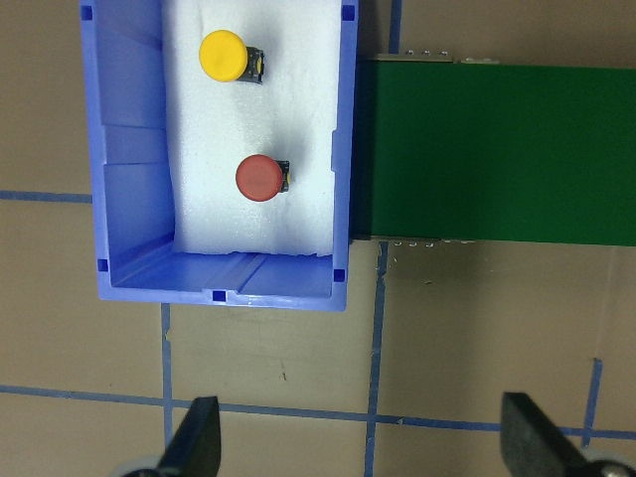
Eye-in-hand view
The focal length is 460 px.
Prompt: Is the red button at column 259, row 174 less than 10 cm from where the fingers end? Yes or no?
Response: No

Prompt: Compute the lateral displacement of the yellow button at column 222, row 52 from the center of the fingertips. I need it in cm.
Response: left by 9.1

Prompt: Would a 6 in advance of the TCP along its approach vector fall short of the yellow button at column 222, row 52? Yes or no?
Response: Yes

